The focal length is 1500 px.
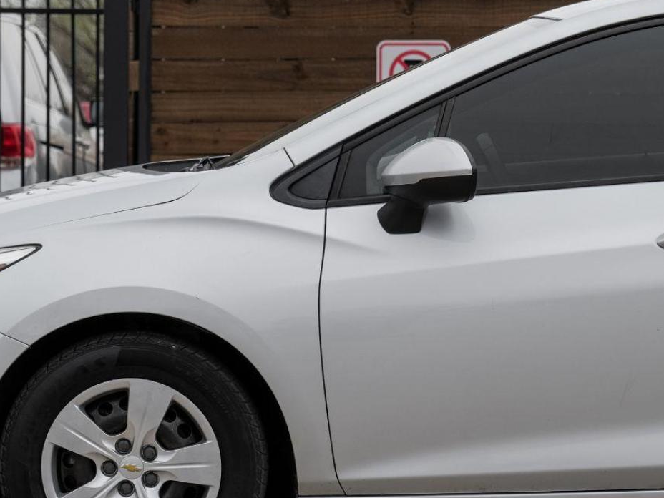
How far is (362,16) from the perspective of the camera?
8.44 meters

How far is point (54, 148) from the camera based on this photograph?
9.65m

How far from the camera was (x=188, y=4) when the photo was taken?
8.43m

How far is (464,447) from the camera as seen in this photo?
154 inches

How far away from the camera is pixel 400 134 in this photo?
4076 millimetres

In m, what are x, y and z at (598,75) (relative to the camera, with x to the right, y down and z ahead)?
(0.72, -0.47, 4.10)

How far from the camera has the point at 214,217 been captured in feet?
12.9

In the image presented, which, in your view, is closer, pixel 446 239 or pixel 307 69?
pixel 446 239

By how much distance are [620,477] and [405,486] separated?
56 centimetres

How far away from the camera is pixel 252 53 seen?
843 cm

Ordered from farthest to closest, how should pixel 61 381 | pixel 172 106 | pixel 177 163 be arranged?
pixel 172 106, pixel 177 163, pixel 61 381

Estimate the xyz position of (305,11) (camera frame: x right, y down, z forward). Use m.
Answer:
(-0.15, -1.33, 8.42)

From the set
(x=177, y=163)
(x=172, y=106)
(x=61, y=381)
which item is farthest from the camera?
(x=172, y=106)

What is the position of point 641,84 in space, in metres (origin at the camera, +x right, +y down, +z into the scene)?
(0.83, -0.44, 4.10)

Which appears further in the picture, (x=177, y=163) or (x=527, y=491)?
(x=177, y=163)

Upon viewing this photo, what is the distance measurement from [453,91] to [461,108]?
1.9 inches

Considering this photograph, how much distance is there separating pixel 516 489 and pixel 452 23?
193 inches

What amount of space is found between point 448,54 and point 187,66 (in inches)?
170

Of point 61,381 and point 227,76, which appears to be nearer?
point 61,381

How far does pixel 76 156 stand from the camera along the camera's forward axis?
402 inches

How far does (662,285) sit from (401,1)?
483 cm

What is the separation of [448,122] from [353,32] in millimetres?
4436

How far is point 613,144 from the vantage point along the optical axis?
13.3 ft
